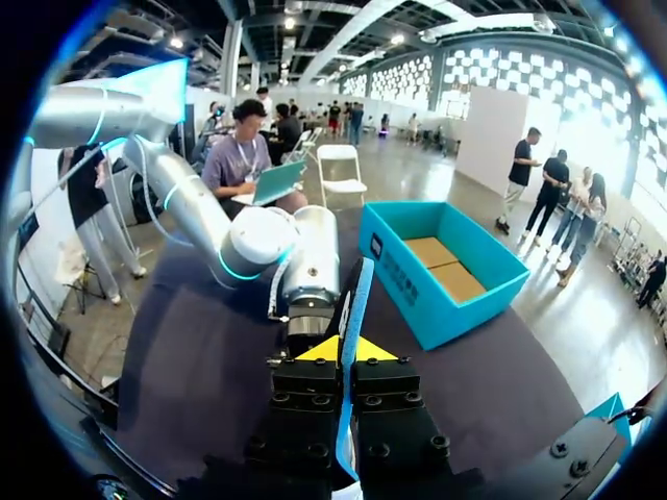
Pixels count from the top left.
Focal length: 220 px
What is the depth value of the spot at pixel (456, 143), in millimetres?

around 5679 millimetres

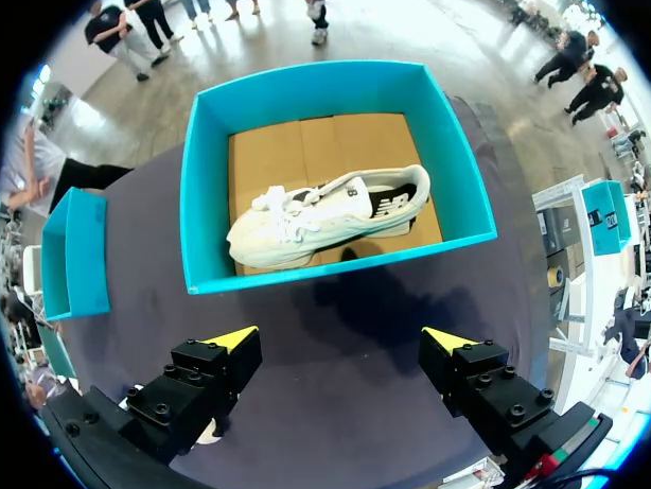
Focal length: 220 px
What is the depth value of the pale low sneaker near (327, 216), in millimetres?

around 251 millimetres

